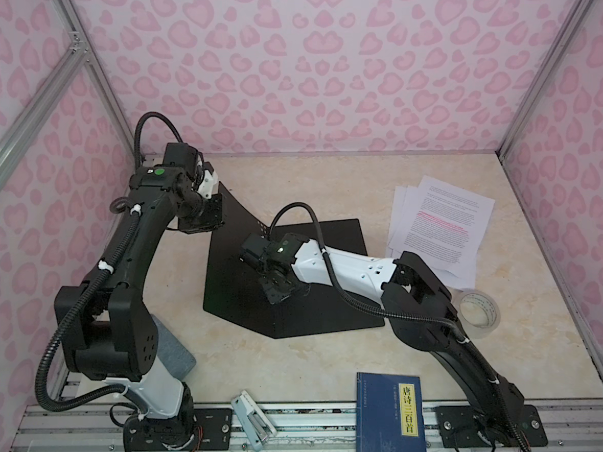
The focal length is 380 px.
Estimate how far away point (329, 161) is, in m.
1.222
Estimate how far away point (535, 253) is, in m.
1.021
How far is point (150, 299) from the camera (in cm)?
92.4
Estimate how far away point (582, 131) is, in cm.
94.3
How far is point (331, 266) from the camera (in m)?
0.609
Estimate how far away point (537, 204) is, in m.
1.118
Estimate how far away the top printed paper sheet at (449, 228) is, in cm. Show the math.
Edges: (413, 219), (485, 236)
Real size ≈ 19.2 cm
Size in pixels = √((485 - 413)² + (236 - 219)²) = 74 px
Depth = focal length · real size / size in pixels = 380 · 19.2 / 74 = 98.6 cm
